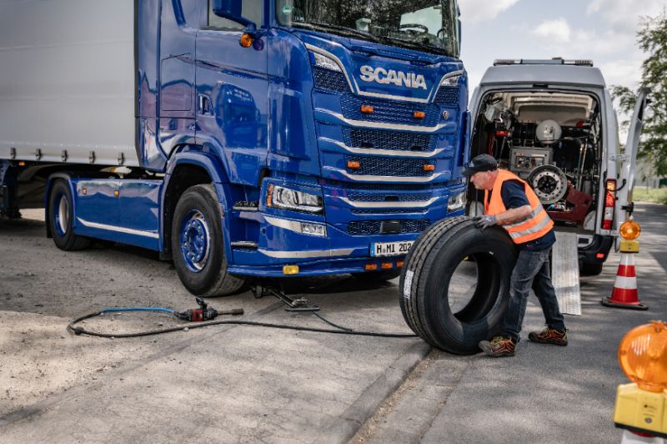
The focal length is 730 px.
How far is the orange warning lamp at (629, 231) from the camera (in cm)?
758.2
